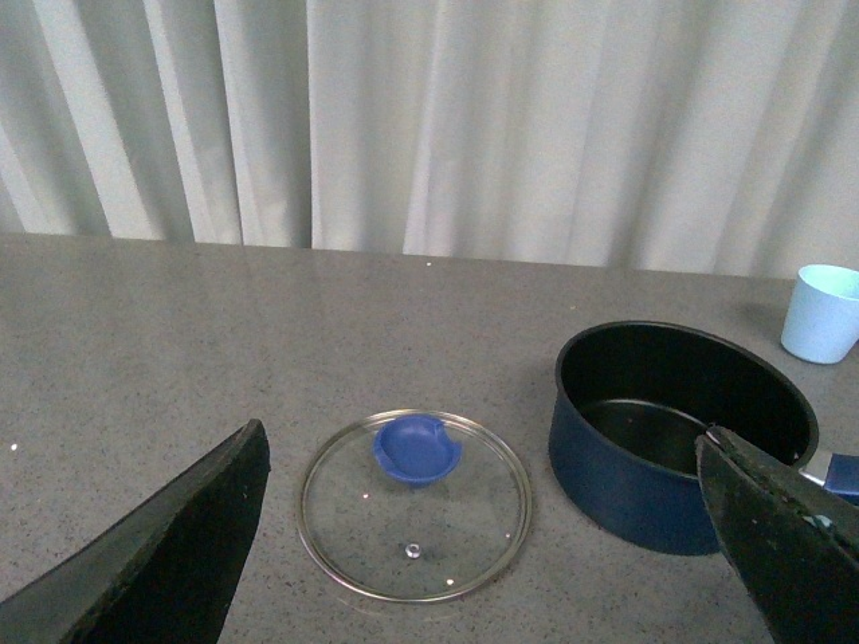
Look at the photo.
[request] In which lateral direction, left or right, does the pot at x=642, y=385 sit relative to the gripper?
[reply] right
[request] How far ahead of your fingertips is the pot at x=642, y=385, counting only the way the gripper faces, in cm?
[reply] roughly 30.2 centimeters
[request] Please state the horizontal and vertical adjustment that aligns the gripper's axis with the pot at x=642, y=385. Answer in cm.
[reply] right: 17.8 centimeters and down: 20.6 centimeters
